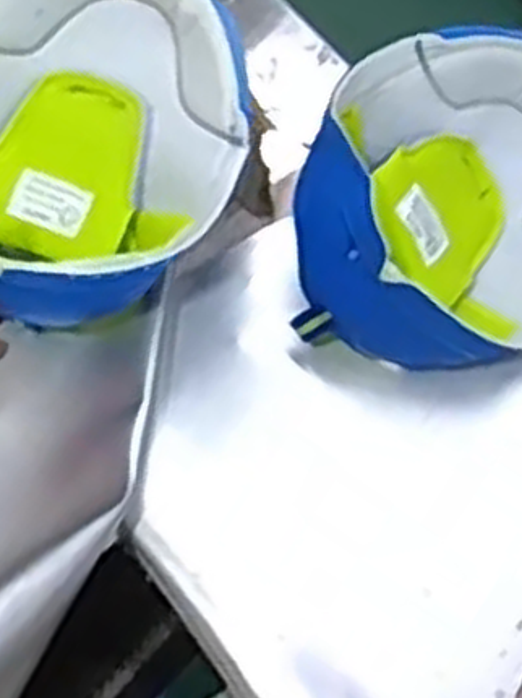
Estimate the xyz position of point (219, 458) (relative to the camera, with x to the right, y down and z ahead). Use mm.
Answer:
(-19, 50, 553)

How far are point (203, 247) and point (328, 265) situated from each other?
0.095 m

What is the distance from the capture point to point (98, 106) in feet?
1.806

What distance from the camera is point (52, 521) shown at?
528 mm

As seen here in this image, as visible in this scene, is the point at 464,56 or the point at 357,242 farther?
the point at 464,56

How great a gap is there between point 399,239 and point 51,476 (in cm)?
18.8

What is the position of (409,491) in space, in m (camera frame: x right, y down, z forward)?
(0.069, 0.065, 0.543)

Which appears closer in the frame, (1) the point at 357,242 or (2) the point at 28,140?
(1) the point at 357,242

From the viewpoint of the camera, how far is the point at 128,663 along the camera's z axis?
0.597 m

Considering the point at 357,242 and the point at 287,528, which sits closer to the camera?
the point at 357,242

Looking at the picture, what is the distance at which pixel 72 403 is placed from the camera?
1.811 ft

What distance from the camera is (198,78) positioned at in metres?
0.543

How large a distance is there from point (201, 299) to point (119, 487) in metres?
0.105

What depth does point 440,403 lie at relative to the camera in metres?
0.551

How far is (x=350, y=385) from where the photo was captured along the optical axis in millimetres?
559

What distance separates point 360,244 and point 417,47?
111 mm

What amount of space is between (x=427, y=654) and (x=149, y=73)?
29.4 centimetres

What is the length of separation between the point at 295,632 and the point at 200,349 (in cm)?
13.8

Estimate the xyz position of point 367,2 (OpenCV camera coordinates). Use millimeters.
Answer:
(61, -203, 662)

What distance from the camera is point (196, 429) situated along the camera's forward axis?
557 millimetres

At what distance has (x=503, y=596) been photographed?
0.519m
